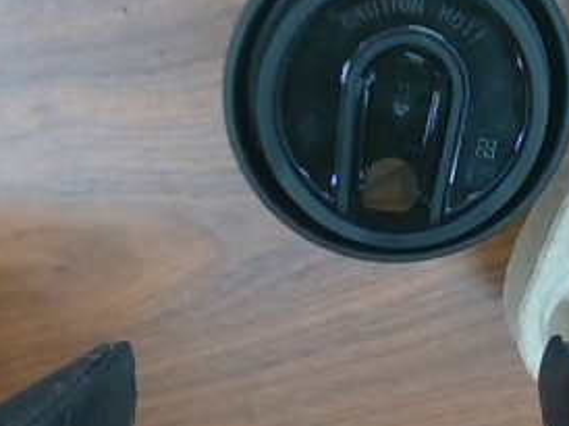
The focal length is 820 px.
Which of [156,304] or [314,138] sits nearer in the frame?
[314,138]

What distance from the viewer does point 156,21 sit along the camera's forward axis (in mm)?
300

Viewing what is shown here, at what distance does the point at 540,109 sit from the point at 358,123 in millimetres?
44

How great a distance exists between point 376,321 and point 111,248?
0.361 ft

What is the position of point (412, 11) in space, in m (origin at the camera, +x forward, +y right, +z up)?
(0.191, 0.030, 0.047)

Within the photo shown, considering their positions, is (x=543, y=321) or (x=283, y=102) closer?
(x=283, y=102)

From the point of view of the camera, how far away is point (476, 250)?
1.050 ft

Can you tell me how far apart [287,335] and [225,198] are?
0.063m

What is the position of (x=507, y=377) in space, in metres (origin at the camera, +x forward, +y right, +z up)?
(0.337, 0.094, -0.069)

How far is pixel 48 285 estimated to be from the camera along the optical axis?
13.12 inches

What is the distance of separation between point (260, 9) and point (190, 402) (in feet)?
0.648

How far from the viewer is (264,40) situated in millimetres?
200

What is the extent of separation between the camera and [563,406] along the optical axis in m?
0.127

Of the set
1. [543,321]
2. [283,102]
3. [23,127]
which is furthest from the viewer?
[23,127]

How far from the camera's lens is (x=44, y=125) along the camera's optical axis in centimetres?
31.3

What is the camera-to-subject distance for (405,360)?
337 millimetres

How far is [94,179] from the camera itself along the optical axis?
0.319m

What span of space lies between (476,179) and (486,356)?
0.502 ft

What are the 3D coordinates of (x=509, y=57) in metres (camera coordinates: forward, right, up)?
(0.193, 0.054, 0.037)

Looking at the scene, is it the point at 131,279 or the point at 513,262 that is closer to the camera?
the point at 513,262

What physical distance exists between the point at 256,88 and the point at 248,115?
12 mm

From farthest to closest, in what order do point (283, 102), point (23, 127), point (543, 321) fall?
point (23, 127) → point (543, 321) → point (283, 102)

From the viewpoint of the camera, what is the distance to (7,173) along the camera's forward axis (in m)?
0.320
